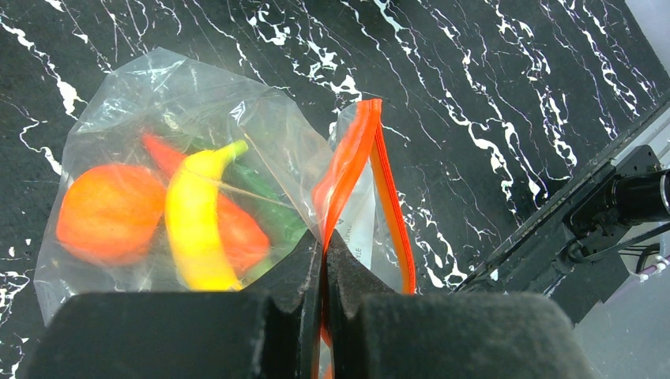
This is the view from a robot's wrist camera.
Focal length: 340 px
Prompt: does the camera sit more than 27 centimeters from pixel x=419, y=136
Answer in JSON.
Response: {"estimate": true}

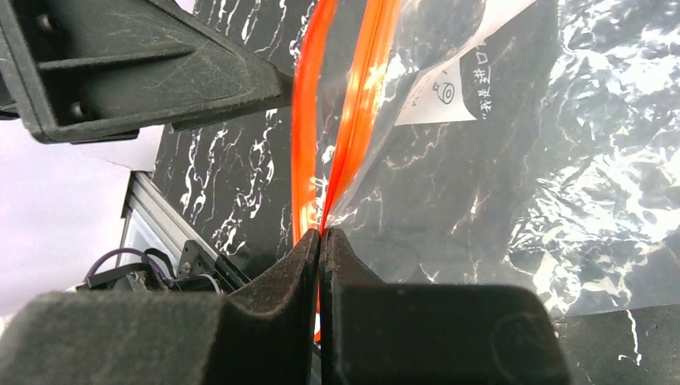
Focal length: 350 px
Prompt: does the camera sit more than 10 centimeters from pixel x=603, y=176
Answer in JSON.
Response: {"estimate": true}

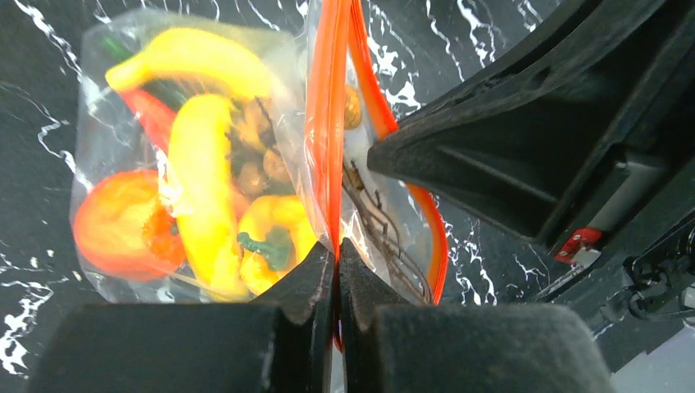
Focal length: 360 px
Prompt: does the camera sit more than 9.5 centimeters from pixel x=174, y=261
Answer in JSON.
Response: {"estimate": true}

